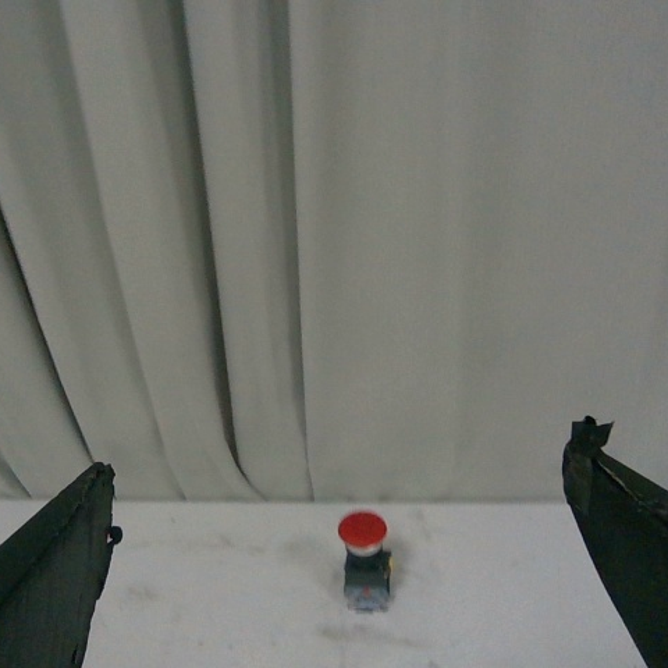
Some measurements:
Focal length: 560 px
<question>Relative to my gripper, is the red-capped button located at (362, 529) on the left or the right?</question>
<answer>right</answer>
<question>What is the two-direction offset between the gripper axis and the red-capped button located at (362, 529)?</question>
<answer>You'd move 62 mm right and 274 mm down.</answer>
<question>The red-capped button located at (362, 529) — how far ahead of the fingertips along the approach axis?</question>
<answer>Roughly 224 mm ahead of the tips.</answer>
